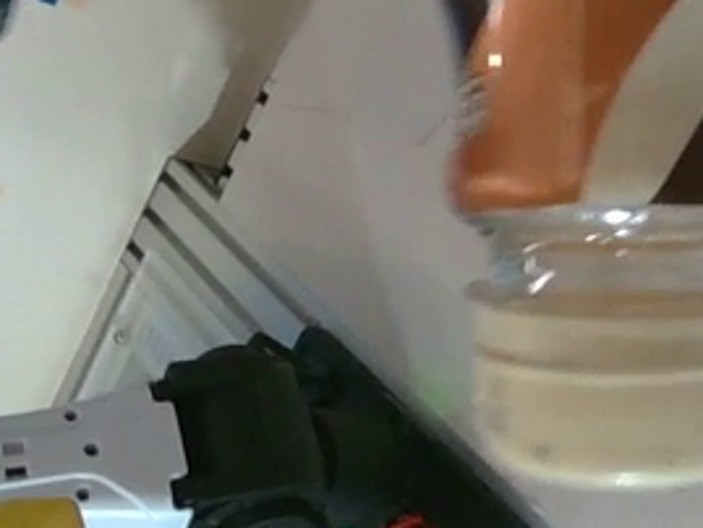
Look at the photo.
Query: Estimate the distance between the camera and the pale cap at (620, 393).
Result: 10.5 centimeters
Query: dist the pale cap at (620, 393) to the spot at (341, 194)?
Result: 53.0 centimeters
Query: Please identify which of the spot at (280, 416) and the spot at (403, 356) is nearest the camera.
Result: the spot at (280, 416)
